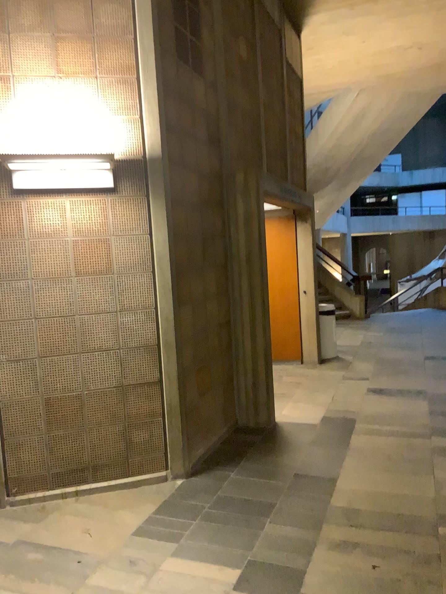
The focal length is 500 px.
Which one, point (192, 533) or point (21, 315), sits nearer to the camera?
point (192, 533)

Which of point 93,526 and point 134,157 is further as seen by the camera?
point 134,157

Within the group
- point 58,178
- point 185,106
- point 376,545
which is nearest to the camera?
point 376,545

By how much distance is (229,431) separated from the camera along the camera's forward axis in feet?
14.0

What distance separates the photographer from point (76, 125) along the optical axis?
10.3 feet

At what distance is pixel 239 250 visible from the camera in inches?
170

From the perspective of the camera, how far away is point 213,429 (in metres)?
4.08

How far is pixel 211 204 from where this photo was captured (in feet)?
13.6

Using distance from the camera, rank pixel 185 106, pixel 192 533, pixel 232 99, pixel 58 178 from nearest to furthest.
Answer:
pixel 192 533 < pixel 58 178 < pixel 185 106 < pixel 232 99

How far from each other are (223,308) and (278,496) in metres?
1.76

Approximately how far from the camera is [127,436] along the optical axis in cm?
336

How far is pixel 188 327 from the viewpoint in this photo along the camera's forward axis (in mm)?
3668

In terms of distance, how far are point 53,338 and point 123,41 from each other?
1.96 metres

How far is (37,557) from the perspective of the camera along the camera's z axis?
2582 mm

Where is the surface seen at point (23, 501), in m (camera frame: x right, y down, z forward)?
(-1.26, 1.34, 3.14)

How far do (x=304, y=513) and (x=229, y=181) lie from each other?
279 centimetres

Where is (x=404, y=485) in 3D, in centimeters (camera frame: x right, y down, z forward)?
(115, 123, 313)

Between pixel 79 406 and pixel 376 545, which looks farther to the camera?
pixel 79 406

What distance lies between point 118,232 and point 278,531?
6.71 ft

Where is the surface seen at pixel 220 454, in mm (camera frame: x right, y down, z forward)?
(-10, 1255, 3779)

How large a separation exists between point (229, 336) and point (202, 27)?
2.61 meters

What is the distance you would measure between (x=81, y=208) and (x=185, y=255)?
32.6 inches

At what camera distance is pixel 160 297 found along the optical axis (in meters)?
3.31
